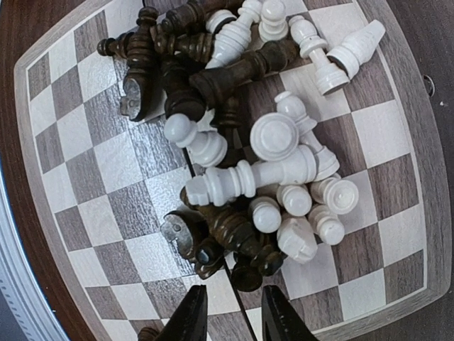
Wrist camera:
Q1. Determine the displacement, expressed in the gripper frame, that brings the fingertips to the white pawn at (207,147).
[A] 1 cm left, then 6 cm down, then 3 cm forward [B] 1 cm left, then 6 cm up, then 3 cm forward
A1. B

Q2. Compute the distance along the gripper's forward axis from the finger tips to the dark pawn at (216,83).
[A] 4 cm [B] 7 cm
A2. A

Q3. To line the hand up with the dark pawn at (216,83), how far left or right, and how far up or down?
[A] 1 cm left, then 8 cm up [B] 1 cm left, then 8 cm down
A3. A

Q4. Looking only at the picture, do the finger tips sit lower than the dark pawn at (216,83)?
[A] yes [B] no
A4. A

